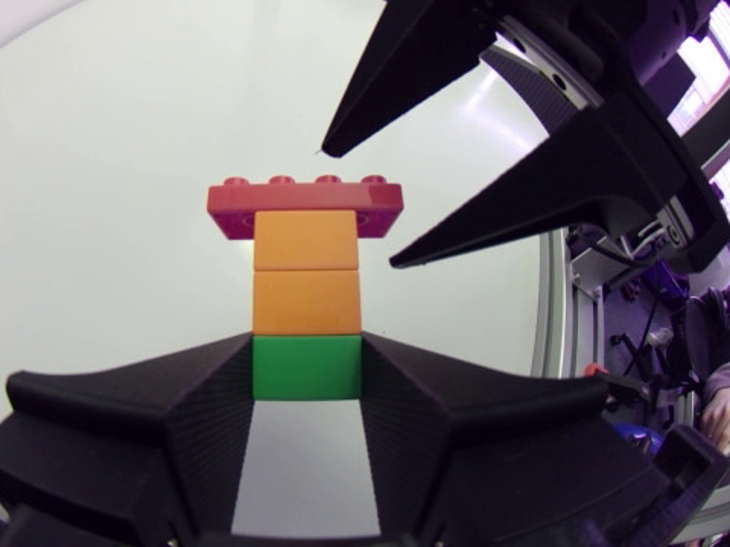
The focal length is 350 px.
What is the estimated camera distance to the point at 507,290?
12.84 inches

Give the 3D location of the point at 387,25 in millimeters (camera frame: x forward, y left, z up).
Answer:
(98, -12, 85)

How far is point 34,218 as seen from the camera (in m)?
0.182

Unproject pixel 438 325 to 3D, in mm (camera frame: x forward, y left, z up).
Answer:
(279, -61, -43)

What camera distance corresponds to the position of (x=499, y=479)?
0.036m

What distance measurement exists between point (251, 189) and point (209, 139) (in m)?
0.223

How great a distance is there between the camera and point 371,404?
0.286 ft

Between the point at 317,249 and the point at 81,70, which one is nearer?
the point at 317,249

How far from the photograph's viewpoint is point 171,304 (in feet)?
0.680

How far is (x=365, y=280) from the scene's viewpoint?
0.273 metres

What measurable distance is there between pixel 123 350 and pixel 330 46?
0.475 meters

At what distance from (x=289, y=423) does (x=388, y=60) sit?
20.6 centimetres

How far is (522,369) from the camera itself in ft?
0.958

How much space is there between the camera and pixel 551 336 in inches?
11.68

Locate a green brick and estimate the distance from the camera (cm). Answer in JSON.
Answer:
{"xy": [307, 369], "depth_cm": 9.7}

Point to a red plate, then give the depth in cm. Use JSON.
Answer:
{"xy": [303, 205], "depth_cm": 10.8}

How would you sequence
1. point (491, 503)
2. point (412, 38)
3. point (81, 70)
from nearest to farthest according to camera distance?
1. point (491, 503)
2. point (412, 38)
3. point (81, 70)

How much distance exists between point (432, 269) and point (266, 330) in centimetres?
22.3

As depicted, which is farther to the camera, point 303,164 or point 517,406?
point 303,164
